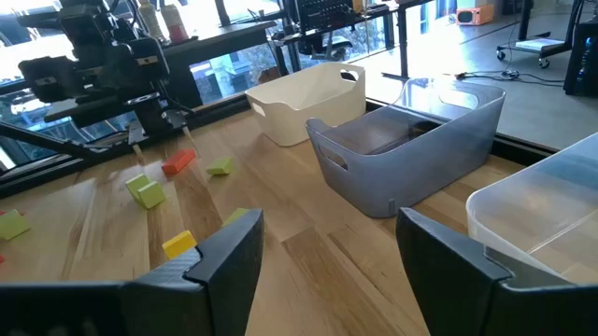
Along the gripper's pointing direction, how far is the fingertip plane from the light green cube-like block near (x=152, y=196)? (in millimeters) Something like 297 millimeters.
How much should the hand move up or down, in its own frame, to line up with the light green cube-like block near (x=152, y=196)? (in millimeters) Go 134 millimeters down.
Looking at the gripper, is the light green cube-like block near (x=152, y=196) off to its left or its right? That's left.
